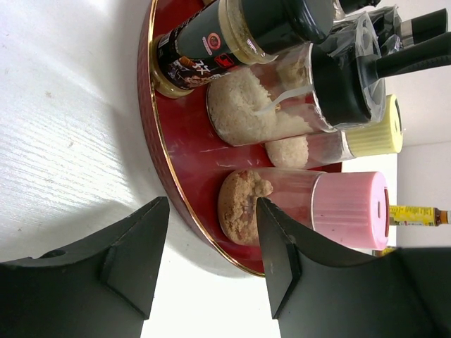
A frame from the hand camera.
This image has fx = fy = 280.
Before grasping the pink-capped jar at 343,205, should you move the gripper right? (yes/no)
Yes
The red tray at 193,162: nearer than 9 centimeters to the end effector's fingertips? (yes/no)
Yes
